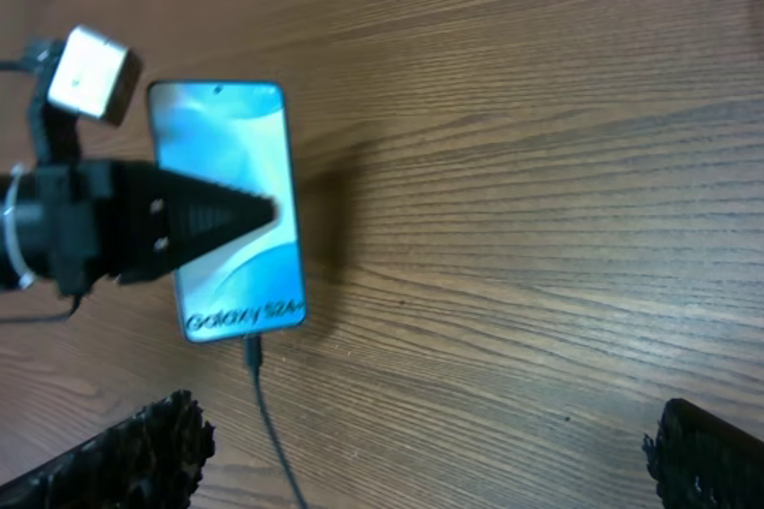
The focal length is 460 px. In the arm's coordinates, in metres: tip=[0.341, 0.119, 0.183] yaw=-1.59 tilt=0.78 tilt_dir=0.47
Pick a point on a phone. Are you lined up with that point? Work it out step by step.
Phone: at (217, 119)
Going straight down, the gripper lands at: (580, 385)
Gap right in the picture: about -0.185 m
Gap up in the picture: about 0.155 m
Picture right, in the arm's axes = (cos(yaw), sin(yaw)) = (cos(-1.59), sin(-1.59)) = (-0.019, -1.000)
Picture up, in the arm's axes = (-sin(yaw), cos(yaw)) = (1.000, -0.019)
Move = gap right * picture right + gap up * picture up = -0.185 * (-0.019, -1.000) + 0.155 * (1.000, -0.019) = (0.159, 0.182) m
Goal = tip + move = (0.341, 0.119) + (0.159, 0.182) = (0.500, 0.301) m
Length of the move = sqrt(0.159^2 + 0.182^2) = 0.242 m
Lined up (within 0.02 m)? 0.242 >= 0.02, so no
